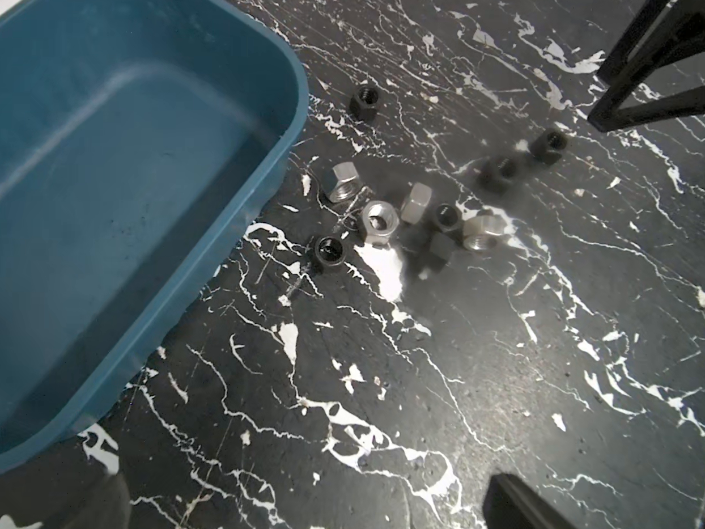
With respect to the fingers, the black nut located at (368, 94) is located on the right.
The fingertips would draw level with the black nut located at (368, 94) after a forward move of 9.6 inches.
